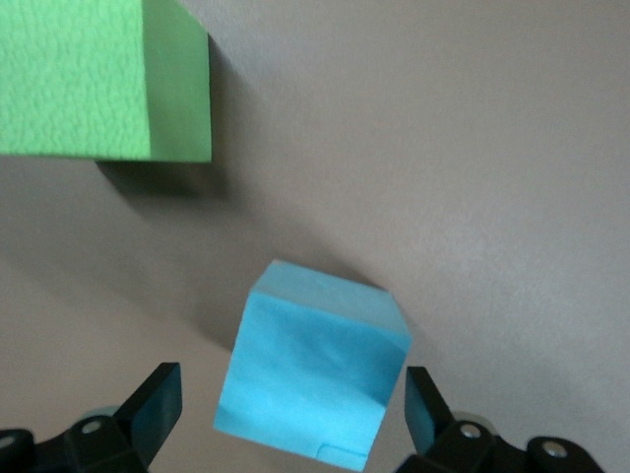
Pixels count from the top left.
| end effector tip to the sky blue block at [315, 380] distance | 3.0 cm |
